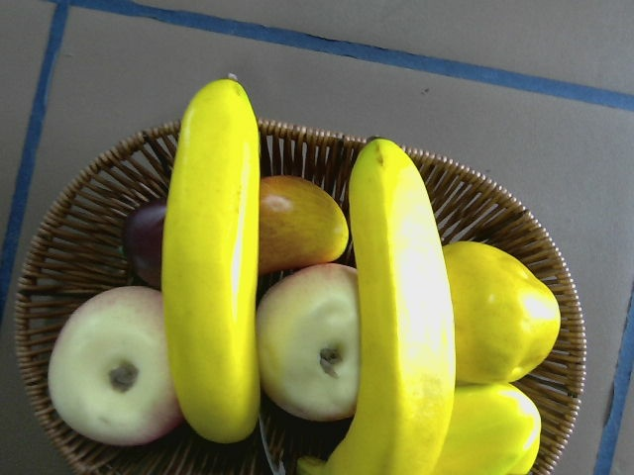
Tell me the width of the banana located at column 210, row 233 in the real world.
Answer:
4.0 centimeters
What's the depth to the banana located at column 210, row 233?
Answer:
19.4 centimeters
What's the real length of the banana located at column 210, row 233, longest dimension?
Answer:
17.0 centimeters
